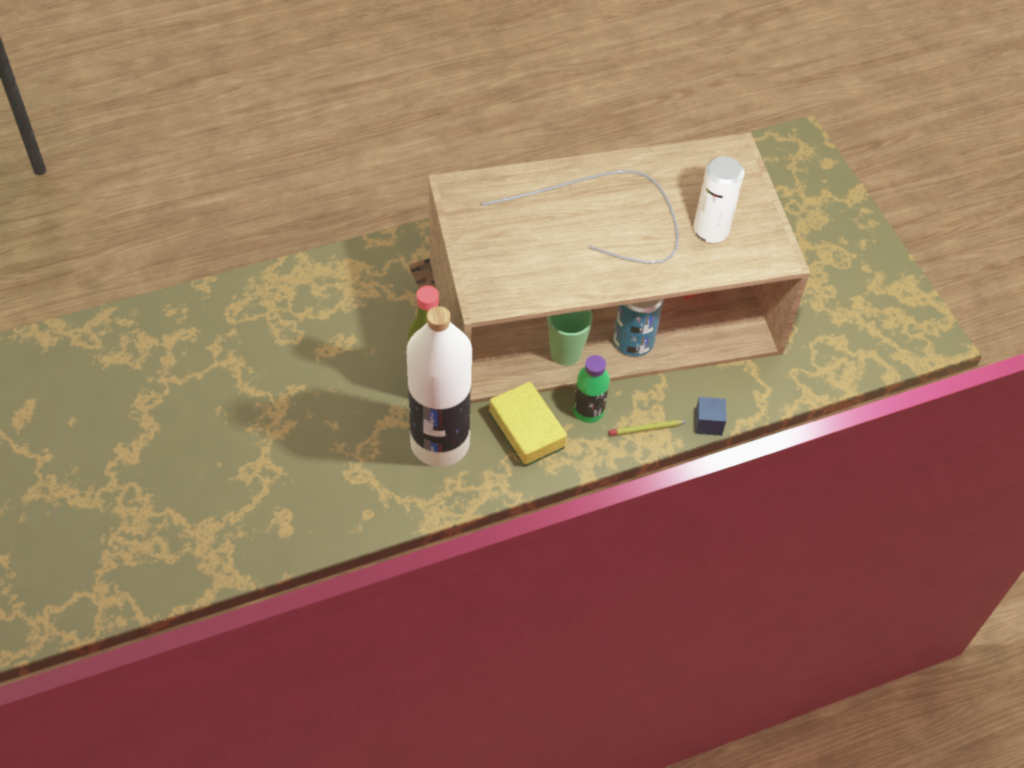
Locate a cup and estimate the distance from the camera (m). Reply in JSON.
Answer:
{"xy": [568, 335], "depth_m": 2.083}

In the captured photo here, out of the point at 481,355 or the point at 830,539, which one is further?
the point at 481,355

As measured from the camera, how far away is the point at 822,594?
6.630 feet

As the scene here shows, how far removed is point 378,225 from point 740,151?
1151 mm

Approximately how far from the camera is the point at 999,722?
251.2 cm

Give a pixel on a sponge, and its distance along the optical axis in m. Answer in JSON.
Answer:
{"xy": [527, 424], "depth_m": 2.068}

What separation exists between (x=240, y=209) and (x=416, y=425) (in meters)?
1.30

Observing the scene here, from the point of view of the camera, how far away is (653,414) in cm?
213.2

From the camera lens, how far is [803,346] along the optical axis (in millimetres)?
2216

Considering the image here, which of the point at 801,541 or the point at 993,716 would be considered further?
the point at 993,716

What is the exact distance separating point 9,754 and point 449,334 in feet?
2.44

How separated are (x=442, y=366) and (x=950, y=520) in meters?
0.75

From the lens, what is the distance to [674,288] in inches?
79.16

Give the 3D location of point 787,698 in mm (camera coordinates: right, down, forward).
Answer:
(469, 536, 2385)

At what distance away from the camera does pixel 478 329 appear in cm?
219.8

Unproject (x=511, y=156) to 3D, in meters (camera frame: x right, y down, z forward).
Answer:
(-0.001, -0.528, 3.251)

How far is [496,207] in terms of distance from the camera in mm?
2085

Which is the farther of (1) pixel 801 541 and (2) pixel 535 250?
(2) pixel 535 250

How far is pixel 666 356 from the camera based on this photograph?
7.159ft
